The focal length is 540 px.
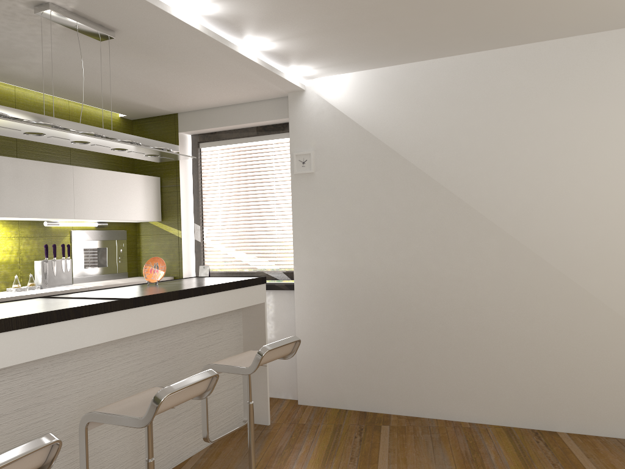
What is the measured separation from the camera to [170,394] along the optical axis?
2.09 metres

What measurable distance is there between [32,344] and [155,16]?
1833mm

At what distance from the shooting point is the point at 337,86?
4457 millimetres

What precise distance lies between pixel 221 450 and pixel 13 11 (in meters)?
2.92

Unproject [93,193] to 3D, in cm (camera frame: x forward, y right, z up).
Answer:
(454, -184, 34)

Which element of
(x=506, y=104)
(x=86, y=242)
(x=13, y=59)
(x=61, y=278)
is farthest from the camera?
(x=86, y=242)

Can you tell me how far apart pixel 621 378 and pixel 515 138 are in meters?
1.79

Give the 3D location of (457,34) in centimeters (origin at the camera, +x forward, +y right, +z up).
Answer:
(364, 97, 134)

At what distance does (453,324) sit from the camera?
4090 millimetres

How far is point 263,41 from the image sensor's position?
3.66 meters

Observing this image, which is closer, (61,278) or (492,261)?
(492,261)

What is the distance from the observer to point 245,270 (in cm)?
1421

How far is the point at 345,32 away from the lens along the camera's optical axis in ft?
11.6

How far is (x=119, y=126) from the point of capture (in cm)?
530

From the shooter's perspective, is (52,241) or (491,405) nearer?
(491,405)

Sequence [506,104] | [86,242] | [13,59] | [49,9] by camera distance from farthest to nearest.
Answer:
[86,242]
[506,104]
[13,59]
[49,9]

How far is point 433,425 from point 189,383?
7.93 ft

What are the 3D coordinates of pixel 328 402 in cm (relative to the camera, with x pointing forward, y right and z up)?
(451, 13, -140)

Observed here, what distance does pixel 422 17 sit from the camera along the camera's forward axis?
3.33 metres

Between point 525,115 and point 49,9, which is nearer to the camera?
point 49,9

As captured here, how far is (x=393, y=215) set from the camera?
4.27 meters

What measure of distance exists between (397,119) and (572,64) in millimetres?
1268

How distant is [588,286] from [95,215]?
12.6 ft
